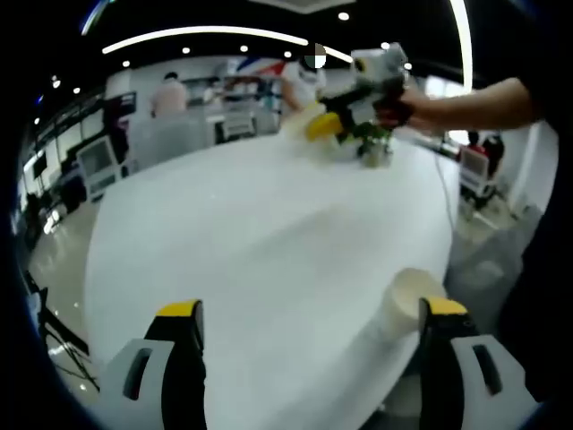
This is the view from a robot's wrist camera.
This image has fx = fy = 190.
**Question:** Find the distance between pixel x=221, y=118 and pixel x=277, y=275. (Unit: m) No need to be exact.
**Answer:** Around 2.82 metres.

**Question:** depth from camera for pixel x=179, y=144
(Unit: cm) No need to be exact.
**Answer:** Its depth is about 82 centimetres.

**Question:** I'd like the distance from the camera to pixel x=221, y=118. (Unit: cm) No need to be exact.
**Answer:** Maybe 231 centimetres.

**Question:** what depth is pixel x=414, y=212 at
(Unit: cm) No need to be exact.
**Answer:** Around 52 centimetres.

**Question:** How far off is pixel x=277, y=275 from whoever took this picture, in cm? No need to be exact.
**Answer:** Its depth is about 32 centimetres.

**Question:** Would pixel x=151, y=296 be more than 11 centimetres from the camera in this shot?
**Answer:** Yes

